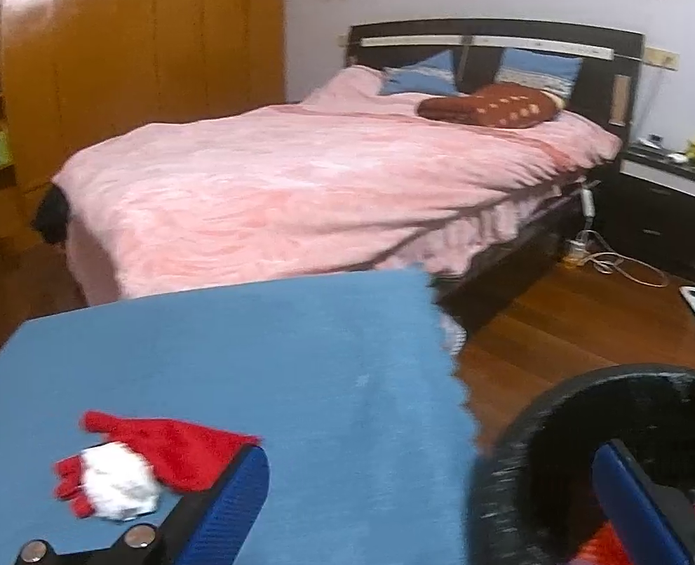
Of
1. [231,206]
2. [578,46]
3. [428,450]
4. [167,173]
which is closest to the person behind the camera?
[428,450]

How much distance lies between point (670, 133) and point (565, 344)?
1.290 m

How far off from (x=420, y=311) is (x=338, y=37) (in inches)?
119.16

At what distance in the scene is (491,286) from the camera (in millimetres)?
1171

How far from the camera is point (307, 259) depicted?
717mm

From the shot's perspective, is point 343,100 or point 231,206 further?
point 343,100

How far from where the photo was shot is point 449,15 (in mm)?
2154

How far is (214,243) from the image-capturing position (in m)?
0.673

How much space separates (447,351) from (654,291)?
55.63 inches

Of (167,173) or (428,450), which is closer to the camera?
(428,450)

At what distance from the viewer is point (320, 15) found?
9.454 ft

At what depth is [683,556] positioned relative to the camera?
4.8 cm

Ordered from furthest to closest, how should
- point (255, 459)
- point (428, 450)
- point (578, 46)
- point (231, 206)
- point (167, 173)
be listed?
point (578, 46), point (167, 173), point (231, 206), point (428, 450), point (255, 459)

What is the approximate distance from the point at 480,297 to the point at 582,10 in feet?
5.478

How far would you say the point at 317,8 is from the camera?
287.2cm

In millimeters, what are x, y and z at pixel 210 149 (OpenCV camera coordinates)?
(-431, -409, 1237)

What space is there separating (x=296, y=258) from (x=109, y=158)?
1.064m

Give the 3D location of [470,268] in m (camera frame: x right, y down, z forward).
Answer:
(0.307, -0.037, 1.045)

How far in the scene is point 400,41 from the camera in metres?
2.404

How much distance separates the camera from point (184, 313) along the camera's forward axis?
0.483 metres

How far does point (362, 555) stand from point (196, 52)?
3.414m

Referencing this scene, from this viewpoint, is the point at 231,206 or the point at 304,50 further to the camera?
the point at 304,50

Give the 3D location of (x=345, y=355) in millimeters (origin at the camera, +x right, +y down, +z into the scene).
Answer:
(-3, 67, 395)
